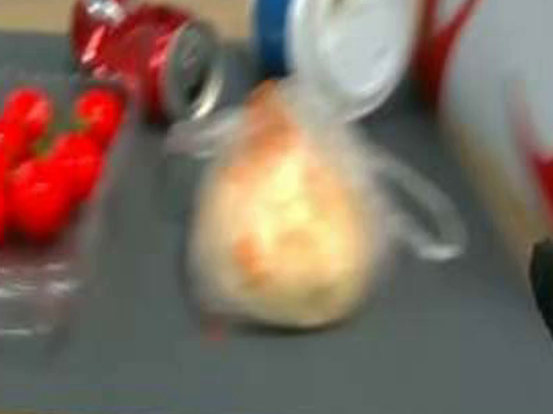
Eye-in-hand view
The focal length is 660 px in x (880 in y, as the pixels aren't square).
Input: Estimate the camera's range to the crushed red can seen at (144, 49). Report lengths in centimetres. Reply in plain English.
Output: In camera coordinates, the crushed red can seen at (144, 49) has a depth of 42.1 cm.
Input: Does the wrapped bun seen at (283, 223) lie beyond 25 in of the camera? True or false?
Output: false
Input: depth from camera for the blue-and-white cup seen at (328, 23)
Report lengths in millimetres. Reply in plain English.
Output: The camera is separated from the blue-and-white cup seen at (328, 23) by 434 mm.
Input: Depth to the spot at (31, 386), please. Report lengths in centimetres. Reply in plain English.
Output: The camera sees the spot at (31, 386) at a depth of 24.8 cm.
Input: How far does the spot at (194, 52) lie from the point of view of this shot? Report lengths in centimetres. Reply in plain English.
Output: In this image, the depth of the spot at (194, 52) is roughly 43.3 cm.
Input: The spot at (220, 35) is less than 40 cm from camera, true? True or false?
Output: false
